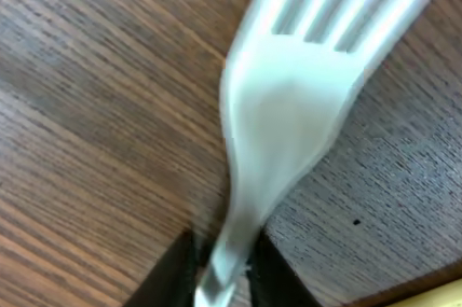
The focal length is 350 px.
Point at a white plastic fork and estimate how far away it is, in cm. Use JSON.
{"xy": [290, 114], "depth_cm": 7.9}
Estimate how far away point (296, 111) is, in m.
0.08
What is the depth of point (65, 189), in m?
0.09
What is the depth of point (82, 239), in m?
0.10
